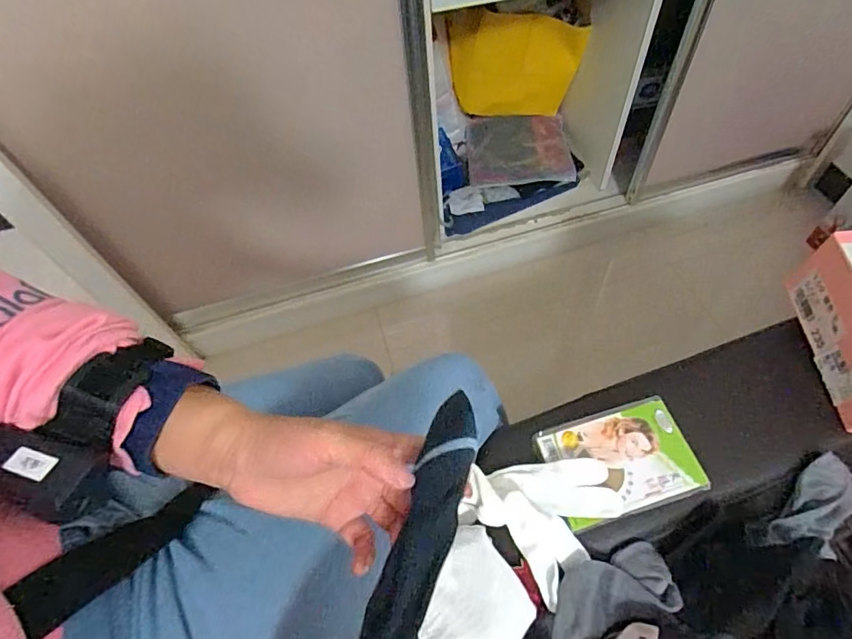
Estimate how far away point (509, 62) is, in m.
1.288
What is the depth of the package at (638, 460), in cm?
43.7
